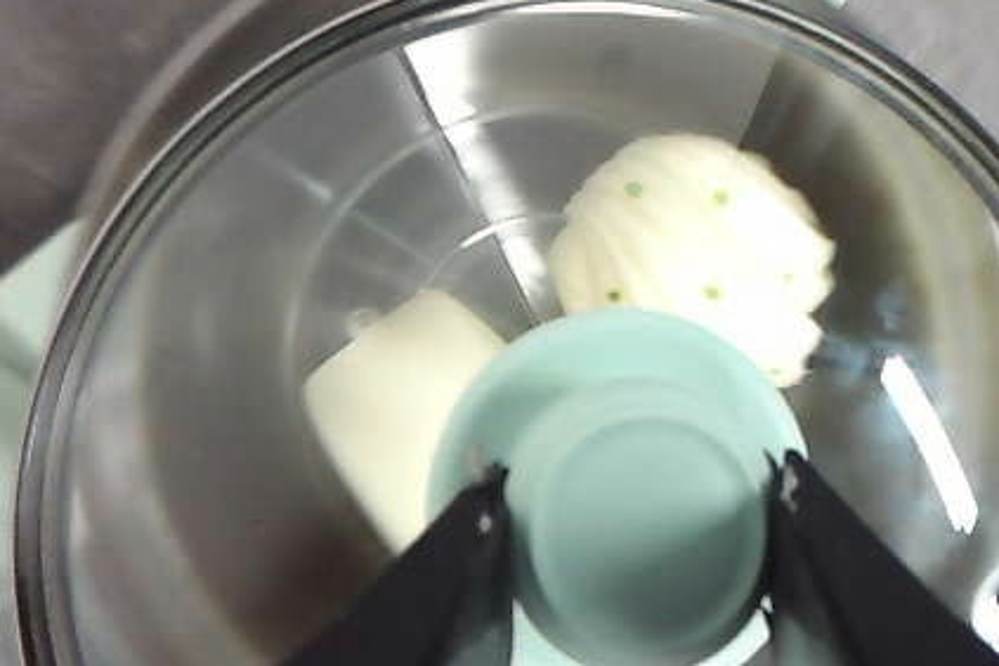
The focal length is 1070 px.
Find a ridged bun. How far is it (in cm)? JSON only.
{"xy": [693, 249], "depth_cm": 17.7}
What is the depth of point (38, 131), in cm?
30.1
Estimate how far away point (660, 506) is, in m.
0.107
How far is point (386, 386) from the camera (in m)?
0.188
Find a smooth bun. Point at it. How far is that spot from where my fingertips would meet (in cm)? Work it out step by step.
Where the fingertips would meet: pixel (649, 495), depth ≈ 12.3 cm
Smooth bun: pixel (393, 409), depth ≈ 18.7 cm
Forward = object depth - fingertip depth = 18.7 - 12.3 = 6.4 cm
Right of the fingertips ≈ -4.4 cm
Down from the fingertips ≈ 0.0 cm
Total distance = √(forward² + right² + down²) = √(6.4² + (-4.4)² + 0.0²) = 7.8 cm
